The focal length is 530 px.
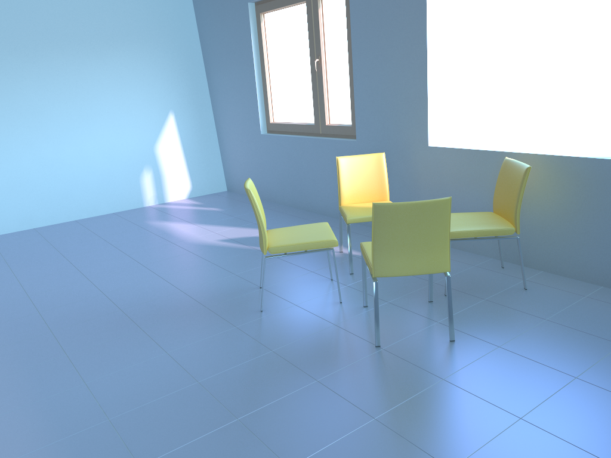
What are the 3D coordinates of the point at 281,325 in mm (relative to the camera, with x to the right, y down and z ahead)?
(-127, 508, 2791)

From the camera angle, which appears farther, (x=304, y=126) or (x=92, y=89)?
(x=92, y=89)

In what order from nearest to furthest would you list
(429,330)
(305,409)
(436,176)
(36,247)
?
(305,409) < (429,330) < (436,176) < (36,247)

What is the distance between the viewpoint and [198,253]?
161 inches

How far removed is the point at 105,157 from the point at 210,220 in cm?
146

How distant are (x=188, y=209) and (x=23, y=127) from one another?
1.74 m

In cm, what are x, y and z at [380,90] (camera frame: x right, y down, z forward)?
(57, -104, 397)

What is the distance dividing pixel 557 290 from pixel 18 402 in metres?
2.74

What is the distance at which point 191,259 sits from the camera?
3958 mm

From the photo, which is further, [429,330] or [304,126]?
[304,126]

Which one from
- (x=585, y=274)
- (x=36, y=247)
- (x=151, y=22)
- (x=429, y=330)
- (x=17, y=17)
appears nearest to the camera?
(x=429, y=330)

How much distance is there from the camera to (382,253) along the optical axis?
7.89ft

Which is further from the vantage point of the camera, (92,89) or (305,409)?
(92,89)

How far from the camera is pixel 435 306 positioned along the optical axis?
2869 millimetres

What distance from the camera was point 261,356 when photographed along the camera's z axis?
2.49 meters

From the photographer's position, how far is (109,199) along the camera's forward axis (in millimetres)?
5648

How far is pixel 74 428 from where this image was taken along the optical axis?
6.77 feet

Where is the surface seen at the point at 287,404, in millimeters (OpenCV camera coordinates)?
(-70, 699, 2113)

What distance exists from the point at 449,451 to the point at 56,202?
4790 mm

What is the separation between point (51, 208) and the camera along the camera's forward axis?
535 centimetres

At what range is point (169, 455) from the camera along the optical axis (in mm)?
1869

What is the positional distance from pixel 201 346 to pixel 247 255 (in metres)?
1.38

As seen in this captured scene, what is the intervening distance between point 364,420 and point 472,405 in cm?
42
